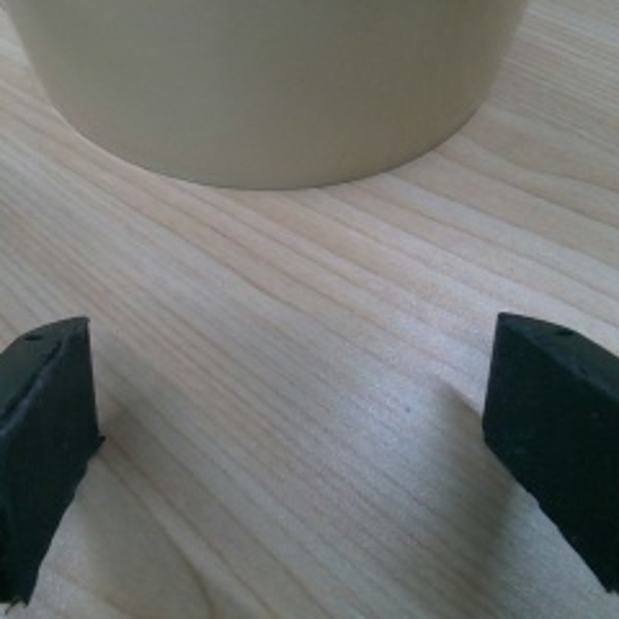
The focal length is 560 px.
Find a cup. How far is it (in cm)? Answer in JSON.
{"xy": [238, 94], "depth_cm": 10.9}
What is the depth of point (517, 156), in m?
0.137
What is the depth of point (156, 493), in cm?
9.8
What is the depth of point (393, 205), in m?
0.129
